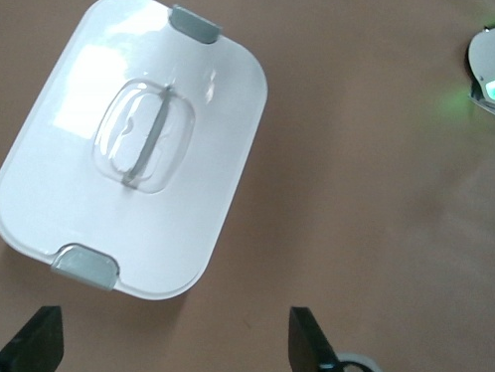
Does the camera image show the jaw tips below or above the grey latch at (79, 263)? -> below
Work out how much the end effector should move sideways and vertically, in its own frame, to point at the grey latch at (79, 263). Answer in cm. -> 11.1 cm left, 3.7 cm down
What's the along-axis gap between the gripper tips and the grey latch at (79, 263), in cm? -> 21.9 cm
